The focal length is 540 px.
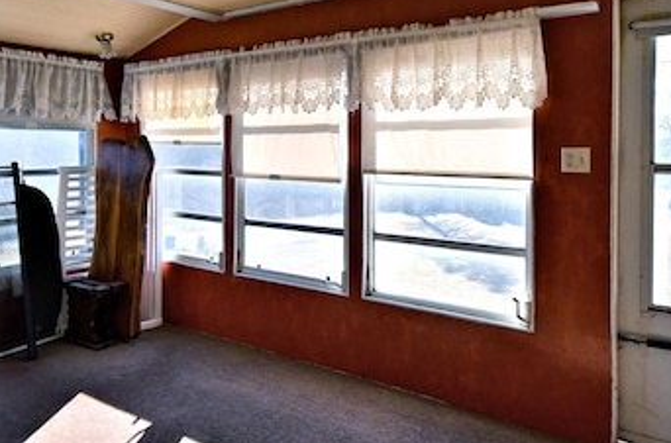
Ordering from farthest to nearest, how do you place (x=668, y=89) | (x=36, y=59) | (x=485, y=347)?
(x=36, y=59), (x=485, y=347), (x=668, y=89)

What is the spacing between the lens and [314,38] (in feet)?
11.7

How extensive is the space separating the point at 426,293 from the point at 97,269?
265 cm

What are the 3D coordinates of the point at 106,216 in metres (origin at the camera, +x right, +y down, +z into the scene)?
(-1.90, -0.04, 4.29)

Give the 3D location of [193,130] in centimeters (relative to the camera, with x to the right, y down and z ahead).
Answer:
(-119, -76, 432)

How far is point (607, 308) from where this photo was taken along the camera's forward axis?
115 inches

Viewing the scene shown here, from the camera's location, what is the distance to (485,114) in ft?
10.2

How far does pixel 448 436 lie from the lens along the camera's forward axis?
3029 mm

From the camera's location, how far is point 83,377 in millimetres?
3494

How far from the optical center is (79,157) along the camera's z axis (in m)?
4.44

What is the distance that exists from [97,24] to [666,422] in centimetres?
422

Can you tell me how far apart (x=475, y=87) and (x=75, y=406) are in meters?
2.89

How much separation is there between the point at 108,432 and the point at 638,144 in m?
3.04

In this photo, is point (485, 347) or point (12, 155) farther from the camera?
point (12, 155)

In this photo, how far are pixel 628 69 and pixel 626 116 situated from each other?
229 millimetres

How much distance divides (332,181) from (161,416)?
176 centimetres

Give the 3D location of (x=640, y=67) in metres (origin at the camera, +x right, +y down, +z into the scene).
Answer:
(1.45, -0.76, 2.78)

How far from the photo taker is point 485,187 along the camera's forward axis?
3187mm

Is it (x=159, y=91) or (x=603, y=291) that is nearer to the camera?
(x=603, y=291)

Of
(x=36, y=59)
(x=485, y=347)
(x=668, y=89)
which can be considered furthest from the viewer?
(x=36, y=59)

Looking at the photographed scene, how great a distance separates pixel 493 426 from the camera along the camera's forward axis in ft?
10.4

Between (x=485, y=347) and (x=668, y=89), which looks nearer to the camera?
(x=668, y=89)

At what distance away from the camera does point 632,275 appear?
114 inches
